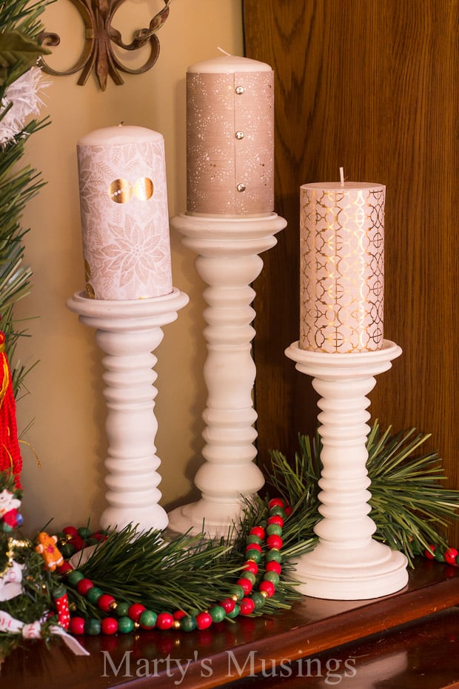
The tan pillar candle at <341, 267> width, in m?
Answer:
0.07 m
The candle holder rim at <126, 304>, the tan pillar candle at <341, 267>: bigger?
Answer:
the tan pillar candle
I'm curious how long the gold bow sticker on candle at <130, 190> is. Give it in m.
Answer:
0.04 m
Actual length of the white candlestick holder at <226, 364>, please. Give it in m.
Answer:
0.30 m
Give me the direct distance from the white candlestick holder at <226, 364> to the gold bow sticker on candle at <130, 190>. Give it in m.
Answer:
0.24 m
